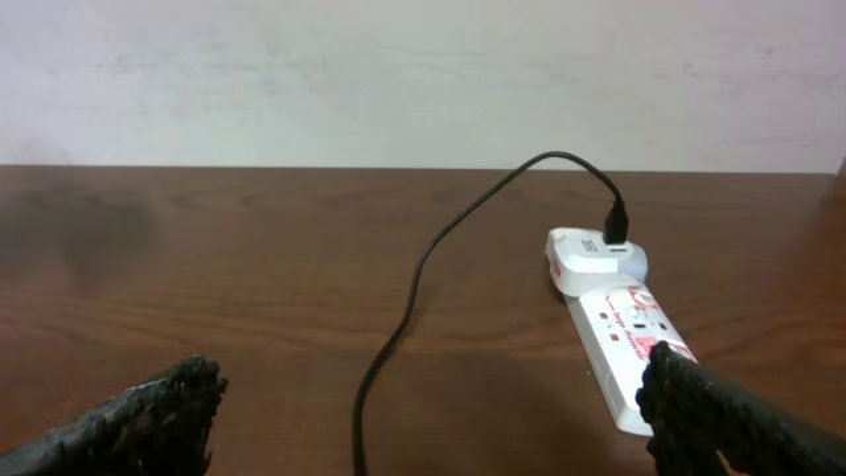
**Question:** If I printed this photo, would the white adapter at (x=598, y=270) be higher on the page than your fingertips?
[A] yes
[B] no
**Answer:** [A] yes

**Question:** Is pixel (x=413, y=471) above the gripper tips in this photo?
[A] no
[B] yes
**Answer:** [A] no

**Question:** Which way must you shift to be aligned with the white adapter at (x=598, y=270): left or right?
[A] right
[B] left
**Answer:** [A] right

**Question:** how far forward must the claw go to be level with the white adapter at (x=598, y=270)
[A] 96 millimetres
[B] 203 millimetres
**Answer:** [B] 203 millimetres

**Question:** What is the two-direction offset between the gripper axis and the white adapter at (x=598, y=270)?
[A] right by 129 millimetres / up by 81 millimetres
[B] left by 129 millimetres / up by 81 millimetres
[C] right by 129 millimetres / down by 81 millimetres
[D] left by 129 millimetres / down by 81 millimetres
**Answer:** [C] right by 129 millimetres / down by 81 millimetres

